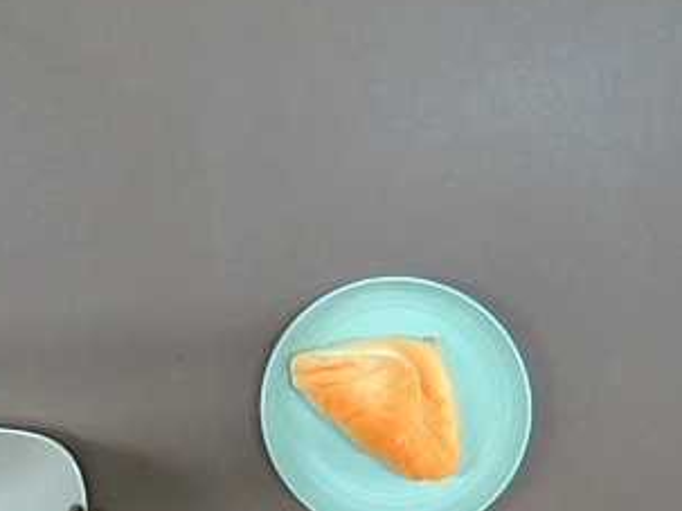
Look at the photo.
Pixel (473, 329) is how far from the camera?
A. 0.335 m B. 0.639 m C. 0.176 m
B
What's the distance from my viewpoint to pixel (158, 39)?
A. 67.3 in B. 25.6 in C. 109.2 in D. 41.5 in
B
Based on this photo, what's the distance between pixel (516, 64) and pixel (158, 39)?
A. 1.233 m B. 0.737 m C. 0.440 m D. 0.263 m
D
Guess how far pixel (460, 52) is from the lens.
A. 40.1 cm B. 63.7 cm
B
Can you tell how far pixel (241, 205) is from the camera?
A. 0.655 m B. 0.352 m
A
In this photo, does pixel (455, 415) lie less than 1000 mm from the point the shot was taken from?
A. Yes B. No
A
